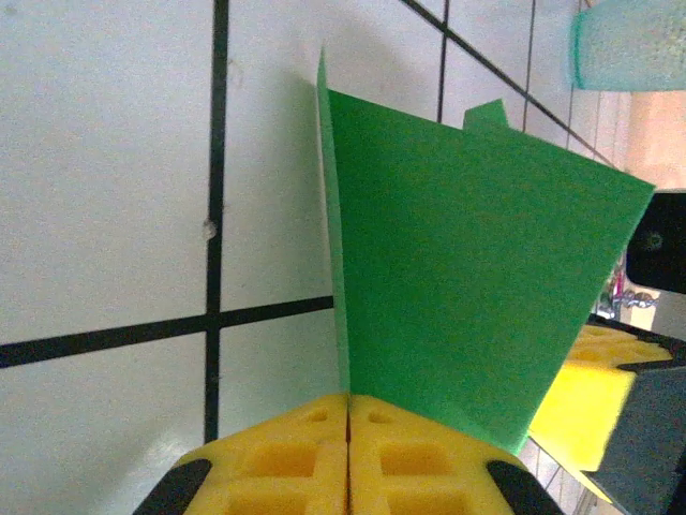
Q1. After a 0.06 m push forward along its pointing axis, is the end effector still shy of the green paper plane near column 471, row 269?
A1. nope

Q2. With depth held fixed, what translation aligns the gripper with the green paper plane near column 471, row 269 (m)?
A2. 0.033 m right; 0.020 m up

